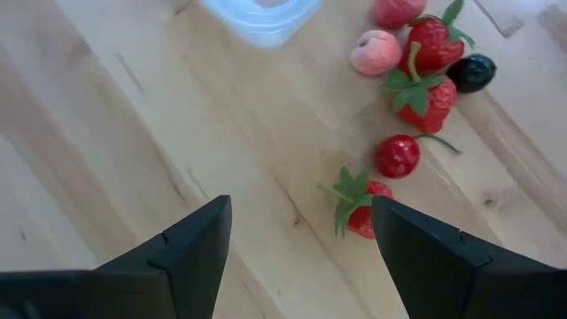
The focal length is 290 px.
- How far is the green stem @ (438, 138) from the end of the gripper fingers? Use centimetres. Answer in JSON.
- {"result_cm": 11.9}
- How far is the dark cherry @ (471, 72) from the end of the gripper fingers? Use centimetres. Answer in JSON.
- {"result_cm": 13.5}
